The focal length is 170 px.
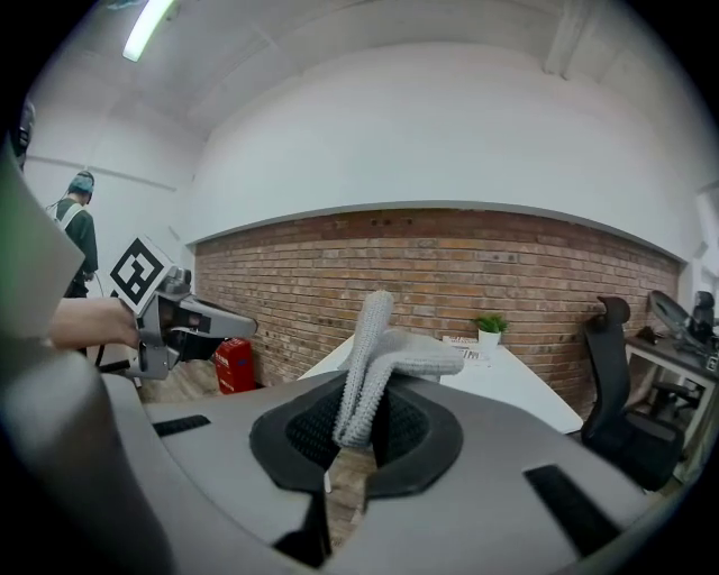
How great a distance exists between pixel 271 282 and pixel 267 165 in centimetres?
87.1

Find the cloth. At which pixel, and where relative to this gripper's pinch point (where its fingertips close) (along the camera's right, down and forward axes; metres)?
(375, 359), offset (0.014, -0.014, -0.019)

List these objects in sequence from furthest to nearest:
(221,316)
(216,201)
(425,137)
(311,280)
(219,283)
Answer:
(219,283) > (216,201) > (311,280) > (425,137) > (221,316)

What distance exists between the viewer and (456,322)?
0.79m

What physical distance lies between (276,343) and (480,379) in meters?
1.27

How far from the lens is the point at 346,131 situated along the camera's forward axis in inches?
31.33

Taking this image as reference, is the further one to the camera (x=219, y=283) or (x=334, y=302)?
(x=219, y=283)

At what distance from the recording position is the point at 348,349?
722 millimetres

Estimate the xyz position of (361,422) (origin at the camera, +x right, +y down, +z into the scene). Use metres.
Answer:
(0.000, 0.063, 0.066)

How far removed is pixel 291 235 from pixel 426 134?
40.17 inches

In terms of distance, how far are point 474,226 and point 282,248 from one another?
3.946 feet

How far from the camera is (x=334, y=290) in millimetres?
1004

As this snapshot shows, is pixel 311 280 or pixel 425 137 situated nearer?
pixel 425 137

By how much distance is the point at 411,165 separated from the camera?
70.0cm

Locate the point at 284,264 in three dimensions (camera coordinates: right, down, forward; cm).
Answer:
(-54.1, -15.8, 112.4)

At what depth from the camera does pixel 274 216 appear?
96.5 cm

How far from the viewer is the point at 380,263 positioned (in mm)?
912

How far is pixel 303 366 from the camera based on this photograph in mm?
1104
